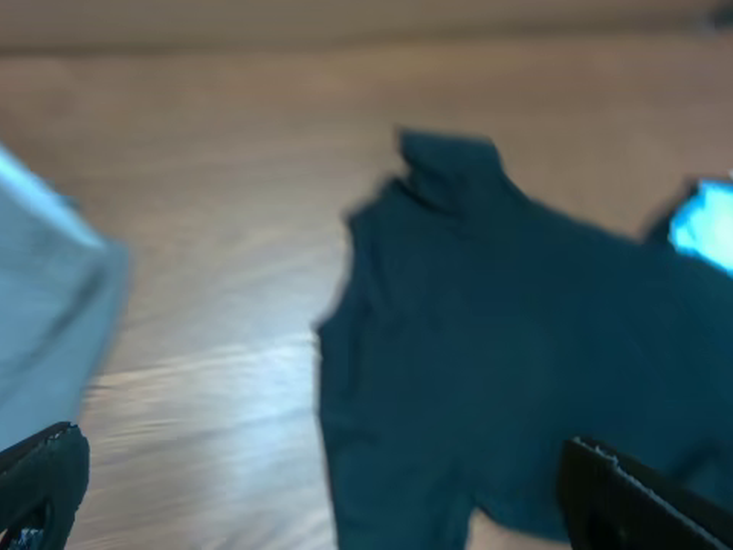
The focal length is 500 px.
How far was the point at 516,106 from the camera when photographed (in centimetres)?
70.3

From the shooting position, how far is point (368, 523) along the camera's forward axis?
46.1 cm

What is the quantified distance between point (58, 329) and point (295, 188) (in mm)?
284

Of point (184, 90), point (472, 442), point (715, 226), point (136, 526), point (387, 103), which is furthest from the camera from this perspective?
point (715, 226)

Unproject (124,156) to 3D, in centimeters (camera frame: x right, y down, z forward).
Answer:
(-26.2, -12.8, 51.6)

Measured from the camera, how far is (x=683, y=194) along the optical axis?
2.399ft

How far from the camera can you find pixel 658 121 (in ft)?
2.54

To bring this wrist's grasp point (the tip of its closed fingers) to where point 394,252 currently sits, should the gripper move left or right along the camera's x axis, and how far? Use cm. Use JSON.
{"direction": "right", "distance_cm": 4.0}

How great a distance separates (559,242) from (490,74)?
26.0 centimetres

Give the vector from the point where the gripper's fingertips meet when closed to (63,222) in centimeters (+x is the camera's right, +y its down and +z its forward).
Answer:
(-23.9, -7.7, 29.0)

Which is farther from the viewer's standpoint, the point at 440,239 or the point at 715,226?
the point at 715,226

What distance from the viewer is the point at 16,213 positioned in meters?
0.36

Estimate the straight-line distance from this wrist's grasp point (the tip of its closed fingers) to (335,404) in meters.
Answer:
0.41

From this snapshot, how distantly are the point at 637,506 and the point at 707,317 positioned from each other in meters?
0.69

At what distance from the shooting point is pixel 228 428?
0.45 m

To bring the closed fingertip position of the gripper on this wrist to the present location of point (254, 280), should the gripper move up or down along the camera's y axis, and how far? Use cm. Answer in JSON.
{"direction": "up", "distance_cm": 2.8}

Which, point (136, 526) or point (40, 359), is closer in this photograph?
point (40, 359)

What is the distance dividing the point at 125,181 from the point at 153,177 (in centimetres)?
2.8

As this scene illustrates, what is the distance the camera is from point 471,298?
1.889 feet

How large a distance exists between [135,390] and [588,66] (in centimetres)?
76.7

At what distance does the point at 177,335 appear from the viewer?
1.539 ft

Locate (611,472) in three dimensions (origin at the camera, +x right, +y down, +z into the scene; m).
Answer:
(0.039, 0.031, 0.082)

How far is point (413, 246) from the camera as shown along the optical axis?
1.896 ft

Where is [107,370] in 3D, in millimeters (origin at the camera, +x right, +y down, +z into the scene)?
(-240, 89, 440)

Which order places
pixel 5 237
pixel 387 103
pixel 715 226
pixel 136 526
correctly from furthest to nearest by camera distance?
pixel 715 226
pixel 387 103
pixel 136 526
pixel 5 237

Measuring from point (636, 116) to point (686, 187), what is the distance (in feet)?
0.41

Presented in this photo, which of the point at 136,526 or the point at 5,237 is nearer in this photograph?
the point at 5,237
